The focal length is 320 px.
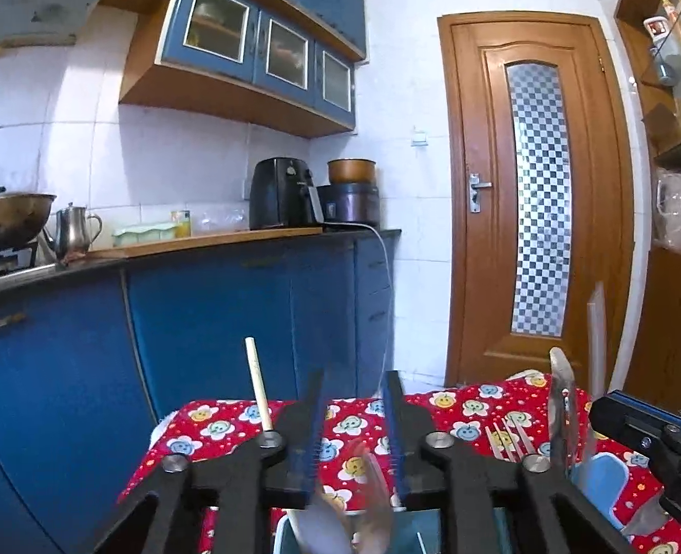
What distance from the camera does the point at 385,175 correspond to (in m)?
1.51

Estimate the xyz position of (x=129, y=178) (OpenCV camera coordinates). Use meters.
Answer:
(-0.731, -0.350, 0.882)

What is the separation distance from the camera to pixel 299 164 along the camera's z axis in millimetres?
1170

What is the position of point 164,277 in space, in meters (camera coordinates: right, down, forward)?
(-0.349, -0.004, 0.559)

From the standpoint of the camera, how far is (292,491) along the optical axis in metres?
0.06

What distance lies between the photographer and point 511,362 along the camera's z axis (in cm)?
129.8

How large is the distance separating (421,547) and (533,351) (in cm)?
143.0

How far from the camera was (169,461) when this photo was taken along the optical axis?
6.6 cm

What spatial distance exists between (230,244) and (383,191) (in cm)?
101.2

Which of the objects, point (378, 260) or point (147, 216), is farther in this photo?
point (378, 260)

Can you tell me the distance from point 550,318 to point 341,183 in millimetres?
1140

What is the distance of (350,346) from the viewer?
1.22 m

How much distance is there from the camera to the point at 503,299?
1308 millimetres

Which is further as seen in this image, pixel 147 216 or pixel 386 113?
pixel 386 113

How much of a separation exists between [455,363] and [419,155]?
1.03 m

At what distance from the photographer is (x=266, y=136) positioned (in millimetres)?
1414

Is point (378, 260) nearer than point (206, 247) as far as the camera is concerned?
No

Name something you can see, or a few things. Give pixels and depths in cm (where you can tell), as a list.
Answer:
- blurred metal utensil (373,500)
- fork (509,447): 26.7 cm
- blue utensil holder (283,551): 9.5 cm
- wooden chopstick (259,382): 14.3 cm
- knife (563,397): 12.8 cm
- wooden door (540,202): 116.2 cm
